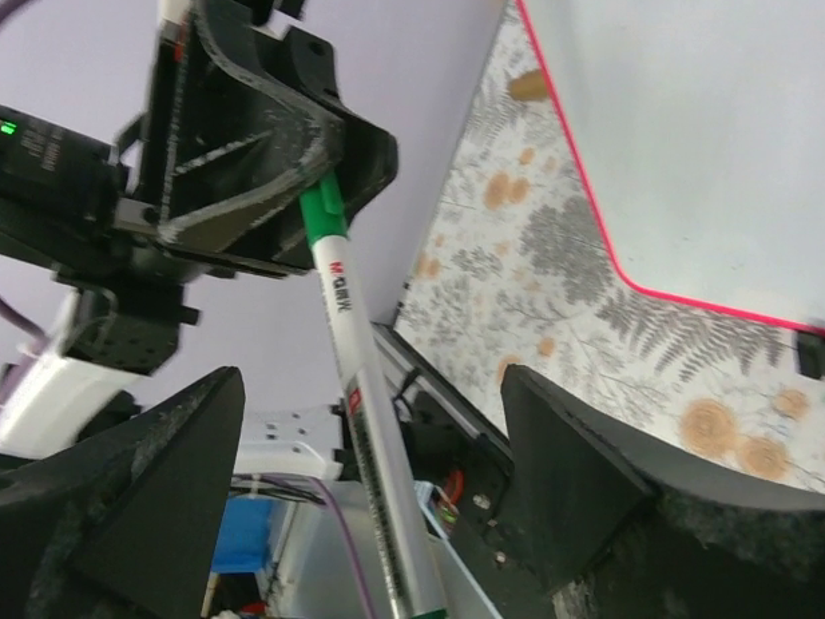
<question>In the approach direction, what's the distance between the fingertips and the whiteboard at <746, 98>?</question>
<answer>Depth-wise, along the approach, the whiteboard at <746, 98> lies in front of the fingers by 17.8 cm.</answer>
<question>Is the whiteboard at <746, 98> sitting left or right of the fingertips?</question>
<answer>With respect to the fingers, the whiteboard at <746, 98> is located on the right.</answer>
